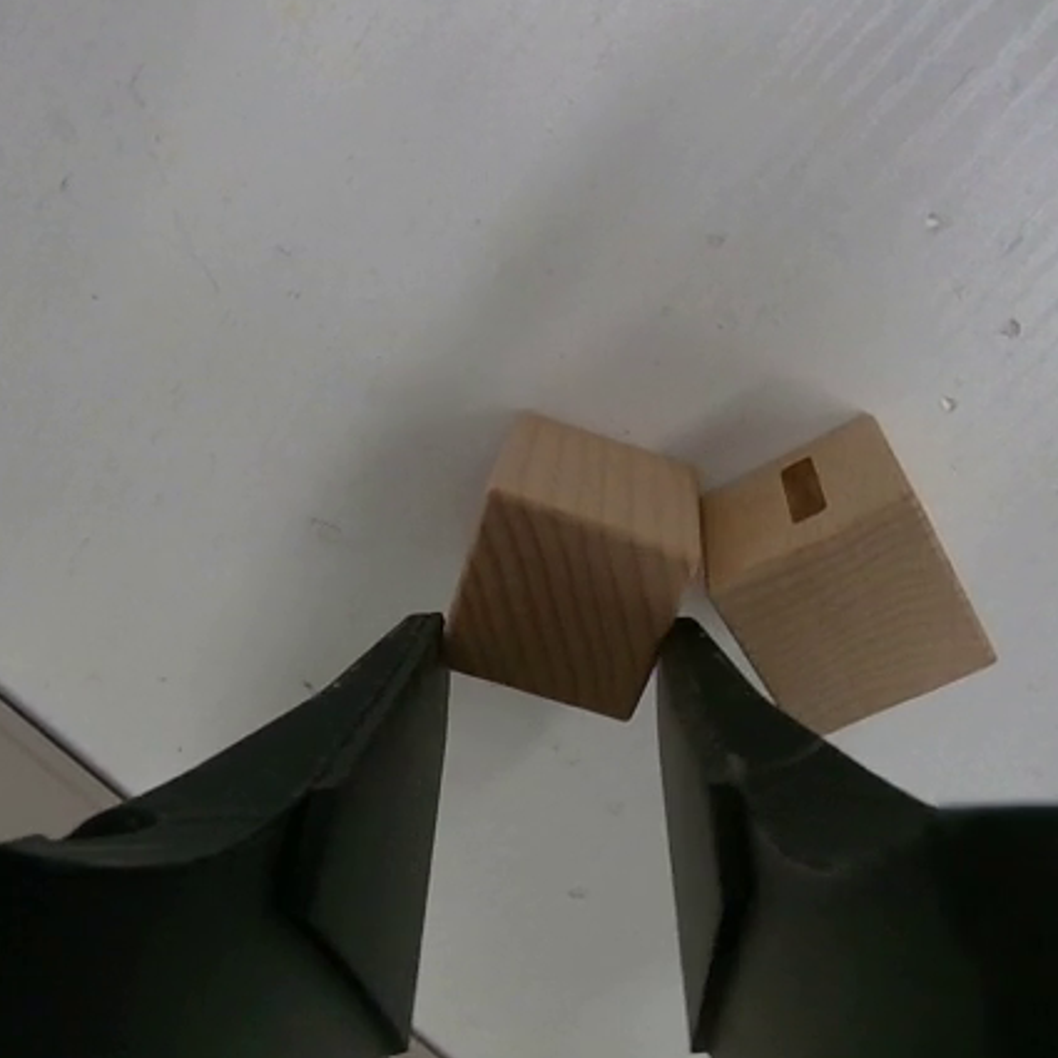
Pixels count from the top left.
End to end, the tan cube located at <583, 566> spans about 0.04 meters.
